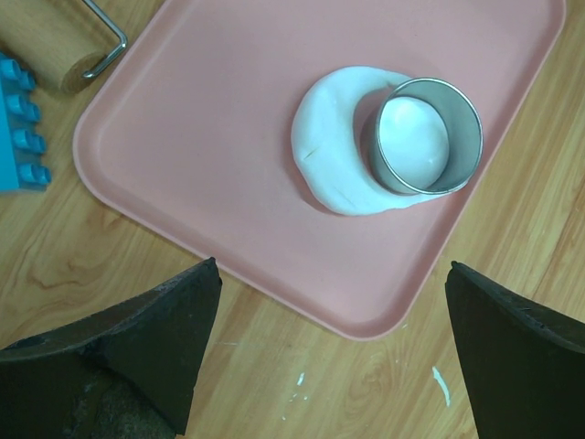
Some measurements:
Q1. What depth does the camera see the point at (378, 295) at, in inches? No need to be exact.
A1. 10

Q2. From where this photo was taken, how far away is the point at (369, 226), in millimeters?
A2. 260

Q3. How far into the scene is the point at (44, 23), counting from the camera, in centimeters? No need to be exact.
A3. 20

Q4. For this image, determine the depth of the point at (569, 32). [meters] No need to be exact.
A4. 0.29

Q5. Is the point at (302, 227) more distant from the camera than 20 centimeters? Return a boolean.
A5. True

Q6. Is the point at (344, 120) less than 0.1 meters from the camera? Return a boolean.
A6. False

